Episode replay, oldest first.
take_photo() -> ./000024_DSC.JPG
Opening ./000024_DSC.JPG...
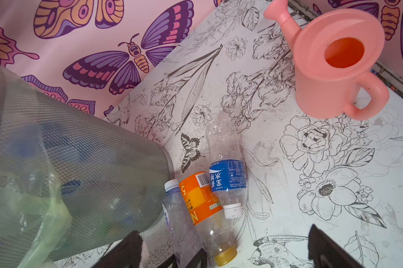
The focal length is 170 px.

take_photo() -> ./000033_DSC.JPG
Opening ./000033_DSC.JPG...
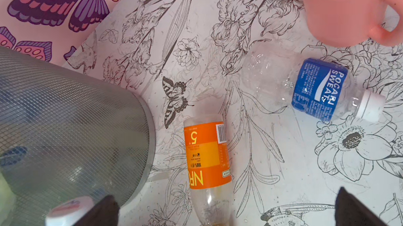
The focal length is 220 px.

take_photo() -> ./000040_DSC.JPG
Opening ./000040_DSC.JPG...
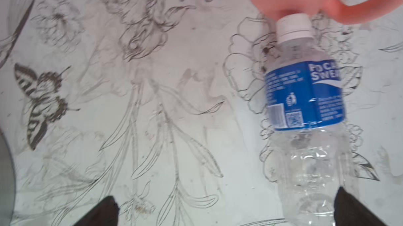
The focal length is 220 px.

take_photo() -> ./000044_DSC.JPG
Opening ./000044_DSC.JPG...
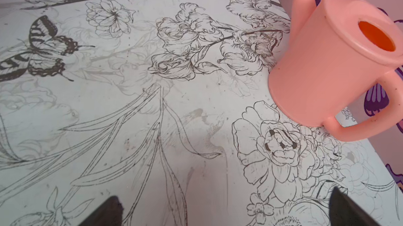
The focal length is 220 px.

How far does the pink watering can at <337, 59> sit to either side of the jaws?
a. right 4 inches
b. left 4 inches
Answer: a.
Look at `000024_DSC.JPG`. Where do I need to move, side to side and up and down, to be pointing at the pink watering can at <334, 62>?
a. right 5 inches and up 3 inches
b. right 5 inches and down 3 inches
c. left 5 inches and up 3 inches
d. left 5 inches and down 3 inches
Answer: a.
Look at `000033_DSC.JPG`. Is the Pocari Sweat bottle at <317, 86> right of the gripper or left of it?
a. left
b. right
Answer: b.
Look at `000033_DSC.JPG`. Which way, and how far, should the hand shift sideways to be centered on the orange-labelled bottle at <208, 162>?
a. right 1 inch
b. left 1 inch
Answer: b.
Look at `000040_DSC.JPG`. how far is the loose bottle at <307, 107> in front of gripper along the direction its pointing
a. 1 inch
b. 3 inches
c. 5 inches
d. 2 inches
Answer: b.
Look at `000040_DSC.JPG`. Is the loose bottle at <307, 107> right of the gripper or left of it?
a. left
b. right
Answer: b.
